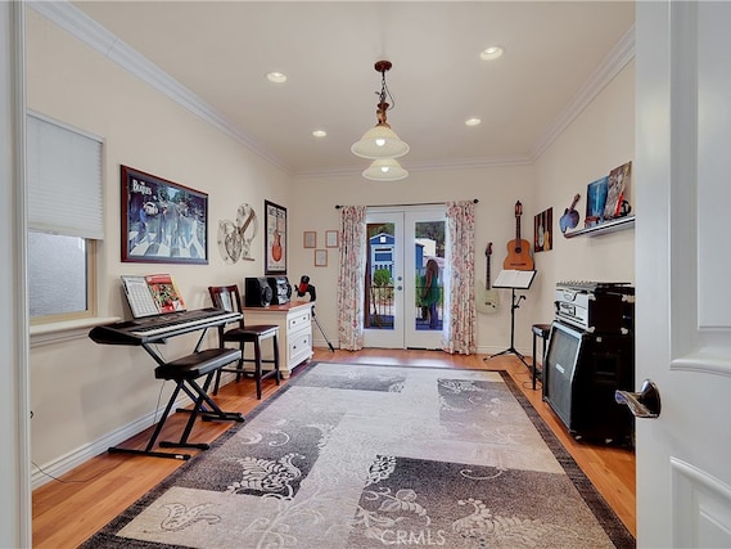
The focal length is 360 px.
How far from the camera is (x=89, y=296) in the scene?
93.4 inches

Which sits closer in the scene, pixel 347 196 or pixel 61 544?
pixel 61 544

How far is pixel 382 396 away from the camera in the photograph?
131 inches

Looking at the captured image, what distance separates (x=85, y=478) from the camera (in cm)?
204

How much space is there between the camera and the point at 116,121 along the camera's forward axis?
247 cm

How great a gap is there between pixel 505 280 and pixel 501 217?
1002 mm

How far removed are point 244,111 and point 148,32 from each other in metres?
1.20

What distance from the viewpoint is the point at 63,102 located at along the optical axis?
2113 mm

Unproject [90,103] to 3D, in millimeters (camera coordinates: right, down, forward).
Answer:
(-1734, -1077, 2279)

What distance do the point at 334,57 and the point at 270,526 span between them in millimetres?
2860

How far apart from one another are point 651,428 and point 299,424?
2409 millimetres

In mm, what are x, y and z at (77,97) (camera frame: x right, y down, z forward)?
(-1752, -1079, 2199)

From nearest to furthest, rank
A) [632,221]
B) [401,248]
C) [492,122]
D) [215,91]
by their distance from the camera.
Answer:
[632,221] → [215,91] → [492,122] → [401,248]

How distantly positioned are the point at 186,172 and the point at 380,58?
74.1 inches

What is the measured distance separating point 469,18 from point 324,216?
12.0ft

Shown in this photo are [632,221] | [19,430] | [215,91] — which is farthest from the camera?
[215,91]

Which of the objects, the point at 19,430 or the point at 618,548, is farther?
the point at 618,548

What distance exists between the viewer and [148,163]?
2.74 m

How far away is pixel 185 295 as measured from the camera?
320 cm

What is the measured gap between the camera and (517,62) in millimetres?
2688

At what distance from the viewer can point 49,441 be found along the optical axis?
2026 millimetres

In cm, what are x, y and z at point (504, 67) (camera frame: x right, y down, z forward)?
(104, -156, 276)

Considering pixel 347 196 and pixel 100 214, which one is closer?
pixel 100 214
